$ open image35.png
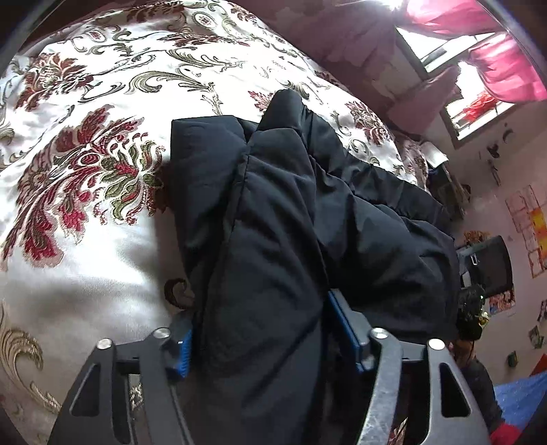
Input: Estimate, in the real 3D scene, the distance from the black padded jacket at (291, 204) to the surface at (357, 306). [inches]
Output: around 2.8 inches
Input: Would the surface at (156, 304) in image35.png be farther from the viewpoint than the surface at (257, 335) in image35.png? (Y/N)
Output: Y
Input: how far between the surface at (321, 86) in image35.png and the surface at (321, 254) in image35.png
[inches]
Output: around 19.9 inches
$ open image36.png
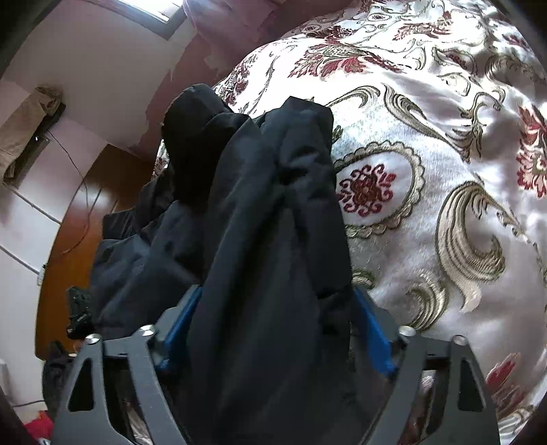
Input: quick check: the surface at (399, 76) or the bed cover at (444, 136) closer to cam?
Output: the bed cover at (444, 136)
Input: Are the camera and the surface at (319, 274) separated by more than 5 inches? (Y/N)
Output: N
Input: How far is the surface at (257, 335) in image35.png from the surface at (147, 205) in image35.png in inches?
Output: around 3.9 inches
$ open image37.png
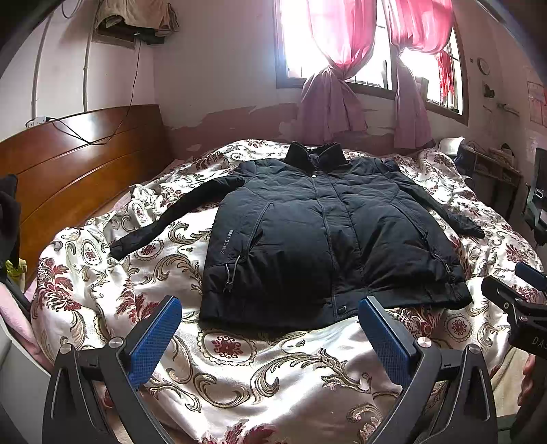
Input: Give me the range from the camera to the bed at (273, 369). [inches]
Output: around 8.7 inches
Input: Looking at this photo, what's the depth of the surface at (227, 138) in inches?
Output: around 53.7 inches
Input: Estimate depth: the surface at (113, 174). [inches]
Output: around 31.4 inches
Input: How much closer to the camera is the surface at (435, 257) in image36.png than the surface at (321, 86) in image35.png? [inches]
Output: 13.2 inches
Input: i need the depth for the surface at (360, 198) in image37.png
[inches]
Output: around 18.4 inches
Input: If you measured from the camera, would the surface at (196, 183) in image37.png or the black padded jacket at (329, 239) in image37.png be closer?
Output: the black padded jacket at (329, 239) in image37.png
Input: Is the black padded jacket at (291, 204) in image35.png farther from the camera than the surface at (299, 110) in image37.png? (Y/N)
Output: N
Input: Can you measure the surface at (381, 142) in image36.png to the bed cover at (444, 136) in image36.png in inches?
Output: around 1.8 inches
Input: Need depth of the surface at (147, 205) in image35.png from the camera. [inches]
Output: around 4.4 inches
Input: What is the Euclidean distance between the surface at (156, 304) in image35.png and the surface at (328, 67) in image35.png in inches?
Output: around 43.3 inches
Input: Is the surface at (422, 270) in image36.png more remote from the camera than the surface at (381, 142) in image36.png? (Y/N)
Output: N
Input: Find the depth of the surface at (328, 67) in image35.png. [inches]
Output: around 28.4 inches
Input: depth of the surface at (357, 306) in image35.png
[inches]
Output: around 4.4 inches
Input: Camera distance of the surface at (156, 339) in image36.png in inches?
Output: around 2.4 inches
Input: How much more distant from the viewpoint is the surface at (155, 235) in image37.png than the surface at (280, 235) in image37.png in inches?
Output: around 4.1 inches
